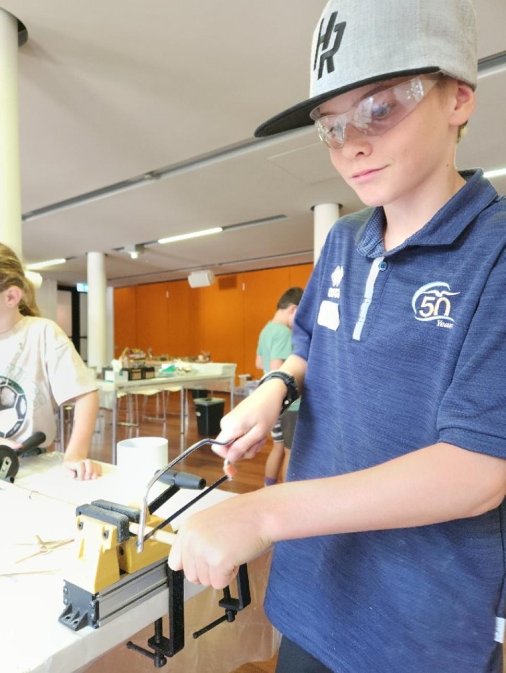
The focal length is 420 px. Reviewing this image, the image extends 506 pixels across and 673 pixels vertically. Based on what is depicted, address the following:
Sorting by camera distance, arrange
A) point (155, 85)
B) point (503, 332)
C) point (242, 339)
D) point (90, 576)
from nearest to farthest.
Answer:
1. point (503, 332)
2. point (90, 576)
3. point (155, 85)
4. point (242, 339)

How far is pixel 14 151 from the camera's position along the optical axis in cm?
221

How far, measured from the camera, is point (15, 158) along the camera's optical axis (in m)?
2.23

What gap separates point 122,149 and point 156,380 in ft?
8.07

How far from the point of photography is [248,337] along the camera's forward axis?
31.9 feet

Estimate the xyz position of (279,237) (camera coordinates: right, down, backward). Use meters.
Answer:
(0.43, -1.60, -6.84)

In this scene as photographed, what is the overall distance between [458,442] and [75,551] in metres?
0.51

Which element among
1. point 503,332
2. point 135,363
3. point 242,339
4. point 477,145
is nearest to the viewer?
point 503,332

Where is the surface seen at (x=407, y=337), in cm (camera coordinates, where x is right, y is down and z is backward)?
(20, 0, -55)

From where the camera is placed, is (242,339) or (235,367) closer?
(235,367)

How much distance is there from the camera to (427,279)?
55 cm

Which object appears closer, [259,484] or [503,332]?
[503,332]

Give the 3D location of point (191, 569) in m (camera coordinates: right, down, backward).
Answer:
(-0.07, 0.25, -0.45)

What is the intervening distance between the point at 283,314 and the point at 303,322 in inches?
111

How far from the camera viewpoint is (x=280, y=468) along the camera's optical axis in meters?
3.69

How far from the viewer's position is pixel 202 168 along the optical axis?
3.98 metres

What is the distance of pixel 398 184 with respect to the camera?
1.74 feet

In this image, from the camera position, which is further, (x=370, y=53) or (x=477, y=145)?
(x=477, y=145)

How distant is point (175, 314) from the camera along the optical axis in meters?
11.0

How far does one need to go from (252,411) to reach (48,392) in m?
1.10

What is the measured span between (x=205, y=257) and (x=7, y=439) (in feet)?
23.7

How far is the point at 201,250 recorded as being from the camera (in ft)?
25.3

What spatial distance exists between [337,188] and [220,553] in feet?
15.0
